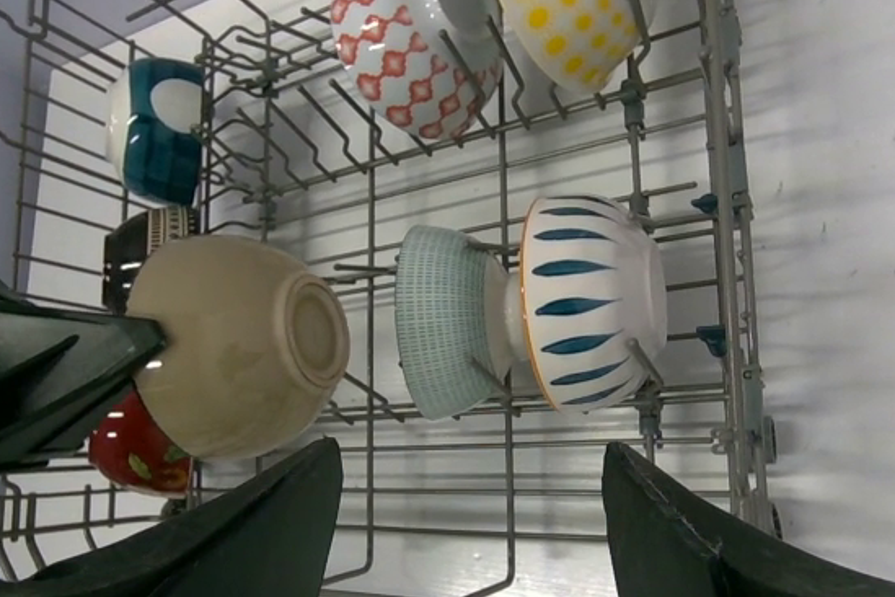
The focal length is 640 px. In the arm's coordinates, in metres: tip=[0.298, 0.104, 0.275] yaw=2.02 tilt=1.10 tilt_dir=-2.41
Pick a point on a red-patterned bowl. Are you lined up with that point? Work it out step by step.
Red-patterned bowl: pixel (131, 451)
Going straight down, the gripper lands at: (693, 465)
Gap right in the image ≈ -0.351 m
Gap up in the image ≈ 0.009 m
Image right, in the arm's axes = (cos(yaw), sin(yaw)) = (cos(2.02), sin(2.02)) = (-0.434, 0.901)
Image up, in the arm's axes = (-sin(yaw), cos(yaw)) = (-0.901, -0.434)
Move = gap right × image right + gap up × image up = -0.351 × (-0.434, 0.901) + 0.009 × (-0.901, -0.434) = (0.144, -0.320) m
Target = tip + move = (0.298, 0.104) + (0.144, -0.320) = (0.442, -0.216) m
Length of the move = √(0.144² + (-0.320)²) = 0.351 m
Lined up (within 0.02 m)? 0.351 ≥ 0.02, so no
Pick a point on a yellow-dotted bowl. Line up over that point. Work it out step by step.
Yellow-dotted bowl: pixel (577, 31)
Going straight down, the gripper lands at: (693, 465)
Gap right in the image ≈ -0.025 m
Gap up in the image ≈ 0.213 m
Image right, in the arm's axes = (cos(yaw), sin(yaw)) = (cos(2.02), sin(2.02)) = (-0.434, 0.901)
Image up, in the arm's axes = (-sin(yaw), cos(yaw)) = (-0.901, -0.434)
Move = gap right × image right + gap up × image up = -0.025 × (-0.434, 0.901) + 0.213 × (-0.901, -0.434) = (-0.181, -0.115) m
Target = tip + move = (0.298, 0.104) + (-0.181, -0.115) = (0.117, -0.011) m
Length of the move = √((-0.181)² + (-0.115)²) = 0.214 m
Lined up before moving (within 0.02 m)? 0.214 ≥ 0.02, so no
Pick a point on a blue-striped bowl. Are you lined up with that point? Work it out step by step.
Blue-striped bowl: pixel (592, 265)
Going straight down, the gripper lands at: (693, 465)
Gap right in the image ≈ -0.014 m
Gap up in the image ≈ 0.084 m
Image right, in the arm's axes = (cos(yaw), sin(yaw)) = (cos(2.02), sin(2.02)) = (-0.434, 0.901)
Image up, in the arm's axes = (-sin(yaw), cos(yaw)) = (-0.901, -0.434)
Move = gap right × image right + gap up × image up = -0.014 × (-0.434, 0.901) + 0.084 × (-0.901, -0.434) = (-0.070, -0.049) m
Target = tip + move = (0.298, 0.104) + (-0.070, -0.049) = (0.228, 0.055) m
Length of the move = √((-0.070)² + (-0.049)²) = 0.085 m
Lined up (within 0.02 m)? 0.085 ≥ 0.02, so no
